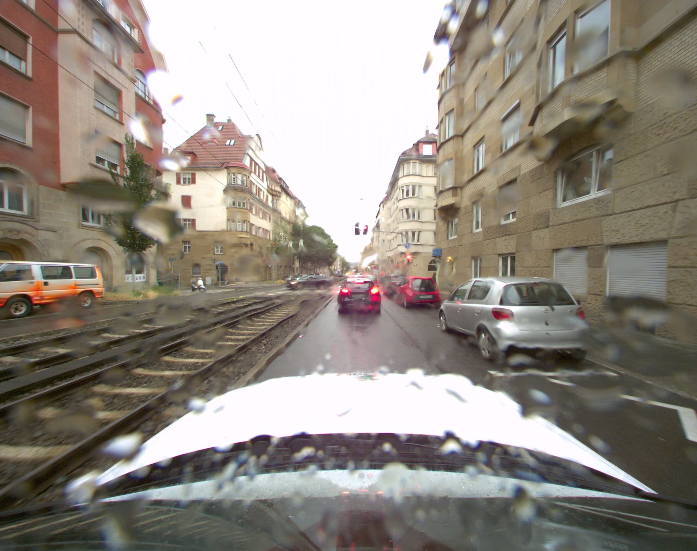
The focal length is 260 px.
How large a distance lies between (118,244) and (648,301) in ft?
71.6

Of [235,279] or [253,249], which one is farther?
[253,249]

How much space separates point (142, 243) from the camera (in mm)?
14901

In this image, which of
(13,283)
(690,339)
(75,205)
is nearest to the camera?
(690,339)

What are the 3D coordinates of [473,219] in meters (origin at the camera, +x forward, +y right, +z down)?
(15.32, 7.05, -3.16)

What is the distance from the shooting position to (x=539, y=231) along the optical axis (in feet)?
31.4

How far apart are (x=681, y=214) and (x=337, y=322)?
8.41 metres

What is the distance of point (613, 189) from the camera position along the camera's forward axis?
22.6 feet

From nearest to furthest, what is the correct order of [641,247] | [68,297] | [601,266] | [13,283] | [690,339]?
1. [690,339]
2. [641,247]
3. [601,266]
4. [13,283]
5. [68,297]

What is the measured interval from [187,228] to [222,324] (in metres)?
36.4

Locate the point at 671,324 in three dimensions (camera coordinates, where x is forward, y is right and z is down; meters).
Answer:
(5.62, 6.84, 1.07)

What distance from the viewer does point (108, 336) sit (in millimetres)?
6848

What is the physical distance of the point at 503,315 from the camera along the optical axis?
14.2 feet

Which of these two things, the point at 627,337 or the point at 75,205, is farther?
the point at 75,205

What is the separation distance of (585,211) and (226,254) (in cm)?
3877

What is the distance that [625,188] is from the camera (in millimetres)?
6562

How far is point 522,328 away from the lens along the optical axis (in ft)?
14.1

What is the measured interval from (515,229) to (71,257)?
2332cm

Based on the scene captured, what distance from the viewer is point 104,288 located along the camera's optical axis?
39.5 ft

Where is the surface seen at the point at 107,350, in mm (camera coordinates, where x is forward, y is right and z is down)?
(5582, -5268, 1613)

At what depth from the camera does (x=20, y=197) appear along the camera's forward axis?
512 inches

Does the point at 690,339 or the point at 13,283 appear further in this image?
the point at 13,283

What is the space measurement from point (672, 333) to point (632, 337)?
0.73m
